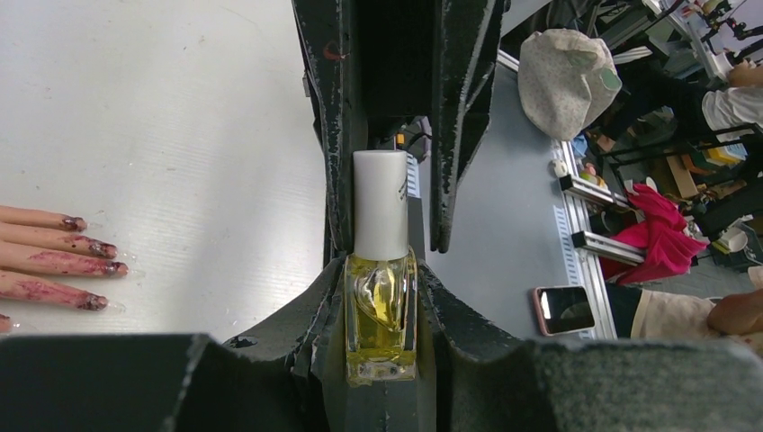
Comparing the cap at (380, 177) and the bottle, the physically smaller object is the cap.
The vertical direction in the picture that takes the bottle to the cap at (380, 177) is up.
